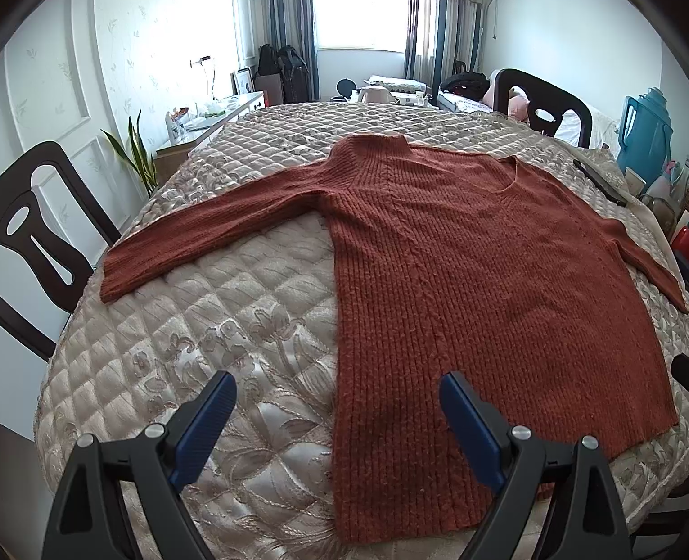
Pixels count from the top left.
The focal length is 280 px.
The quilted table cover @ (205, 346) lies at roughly one hundred fifty-two millimetres from the camera.
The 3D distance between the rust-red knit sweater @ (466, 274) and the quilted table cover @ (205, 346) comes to one hundred eighty millimetres.
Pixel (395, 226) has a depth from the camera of two hundred thirteen millimetres.
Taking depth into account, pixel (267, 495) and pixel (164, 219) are two hundred fifty millimetres apart.
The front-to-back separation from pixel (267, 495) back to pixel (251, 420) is twenty-seven millimetres.
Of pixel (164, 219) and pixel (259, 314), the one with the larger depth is pixel (164, 219).
